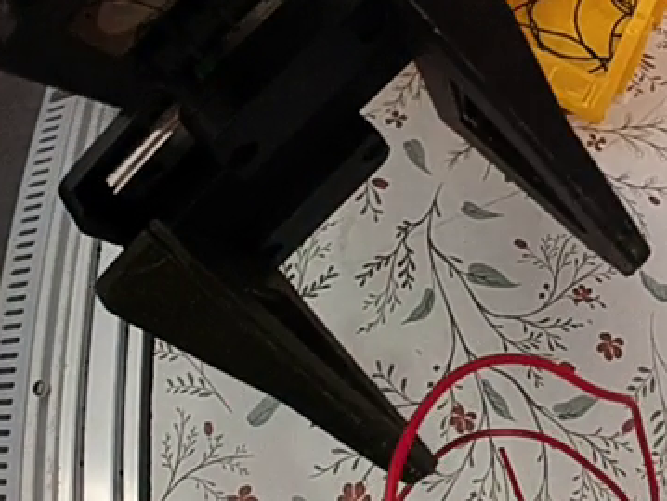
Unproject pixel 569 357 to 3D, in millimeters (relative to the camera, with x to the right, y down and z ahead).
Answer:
(134, 61, 340)

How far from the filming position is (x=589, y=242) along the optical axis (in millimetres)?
130

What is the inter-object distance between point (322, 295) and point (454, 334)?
8.4 cm

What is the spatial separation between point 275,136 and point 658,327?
294mm

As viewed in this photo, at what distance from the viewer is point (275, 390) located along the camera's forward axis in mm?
127

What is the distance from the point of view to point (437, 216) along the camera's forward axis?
0.40 meters

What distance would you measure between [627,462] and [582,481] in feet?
0.09

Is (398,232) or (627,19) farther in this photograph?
(627,19)

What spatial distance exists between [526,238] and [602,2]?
232 millimetres

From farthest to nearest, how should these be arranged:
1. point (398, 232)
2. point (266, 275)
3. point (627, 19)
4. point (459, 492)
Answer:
point (627, 19) > point (398, 232) > point (459, 492) > point (266, 275)

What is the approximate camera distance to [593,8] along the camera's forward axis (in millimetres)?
454

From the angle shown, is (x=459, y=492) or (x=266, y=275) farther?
(x=459, y=492)

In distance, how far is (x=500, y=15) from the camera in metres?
0.12

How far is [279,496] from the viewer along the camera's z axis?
13.16 inches

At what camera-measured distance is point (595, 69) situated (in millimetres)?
419

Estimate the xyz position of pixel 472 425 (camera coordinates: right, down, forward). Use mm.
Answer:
(76, 97, 334)

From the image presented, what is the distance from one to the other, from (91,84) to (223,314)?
0.06m

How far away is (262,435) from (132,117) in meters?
0.26

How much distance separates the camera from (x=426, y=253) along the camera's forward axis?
1.265ft

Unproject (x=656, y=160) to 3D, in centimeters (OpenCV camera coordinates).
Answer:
(21.8, -6.1, 38.6)

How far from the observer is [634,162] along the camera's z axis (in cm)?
38.8

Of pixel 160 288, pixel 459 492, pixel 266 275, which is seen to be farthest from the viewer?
pixel 459 492

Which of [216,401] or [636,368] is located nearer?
[636,368]
